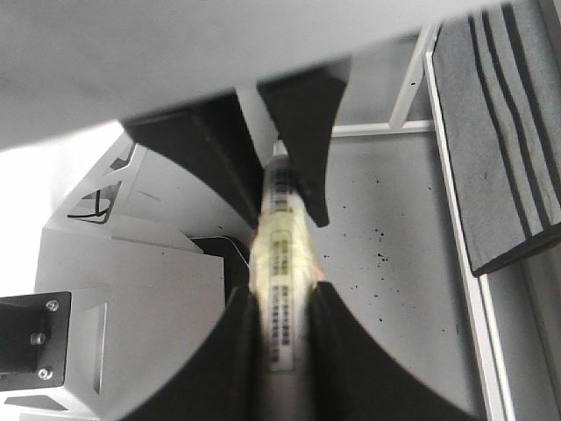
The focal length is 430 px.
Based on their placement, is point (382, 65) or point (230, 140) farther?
point (382, 65)

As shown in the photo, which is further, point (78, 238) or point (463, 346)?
point (463, 346)

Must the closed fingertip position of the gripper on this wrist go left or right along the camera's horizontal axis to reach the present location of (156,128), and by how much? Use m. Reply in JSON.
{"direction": "left", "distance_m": 0.033}

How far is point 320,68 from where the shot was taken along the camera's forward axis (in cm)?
9.6

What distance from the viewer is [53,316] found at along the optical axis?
34.4 centimetres

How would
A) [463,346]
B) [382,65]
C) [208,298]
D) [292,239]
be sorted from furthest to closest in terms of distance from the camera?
1. [382,65]
2. [463,346]
3. [208,298]
4. [292,239]

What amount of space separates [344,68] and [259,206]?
5.5 cm

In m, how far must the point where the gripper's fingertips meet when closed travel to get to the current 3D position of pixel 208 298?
0.702

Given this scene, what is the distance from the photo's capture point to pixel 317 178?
129 mm

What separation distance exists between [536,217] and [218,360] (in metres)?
0.454

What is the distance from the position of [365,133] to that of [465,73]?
521mm

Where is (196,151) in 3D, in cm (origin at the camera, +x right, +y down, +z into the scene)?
(-2.3, -1.3, 11.5)

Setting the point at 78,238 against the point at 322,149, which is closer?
the point at 322,149

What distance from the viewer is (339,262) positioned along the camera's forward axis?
107.8cm

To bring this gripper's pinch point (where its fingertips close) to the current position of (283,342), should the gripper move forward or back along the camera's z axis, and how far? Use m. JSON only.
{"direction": "back", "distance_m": 0.023}

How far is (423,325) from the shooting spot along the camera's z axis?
3.329 ft

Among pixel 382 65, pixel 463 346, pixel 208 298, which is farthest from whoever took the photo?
pixel 382 65

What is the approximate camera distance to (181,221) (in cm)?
116.0

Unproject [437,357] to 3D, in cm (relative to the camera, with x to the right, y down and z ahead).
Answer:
(35.1, 35.6, 98.9)

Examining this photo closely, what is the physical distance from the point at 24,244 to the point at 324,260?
749mm

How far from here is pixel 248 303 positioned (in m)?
0.102

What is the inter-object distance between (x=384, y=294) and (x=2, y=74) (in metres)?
1.061

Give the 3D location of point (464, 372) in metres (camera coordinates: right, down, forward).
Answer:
(0.405, 0.384, 0.974)

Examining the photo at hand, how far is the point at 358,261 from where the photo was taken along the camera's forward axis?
1.076 metres

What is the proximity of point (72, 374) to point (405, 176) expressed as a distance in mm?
954

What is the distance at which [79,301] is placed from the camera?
38.2 cm

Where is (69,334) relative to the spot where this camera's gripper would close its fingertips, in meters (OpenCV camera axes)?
(-0.171, 0.074, 0.227)
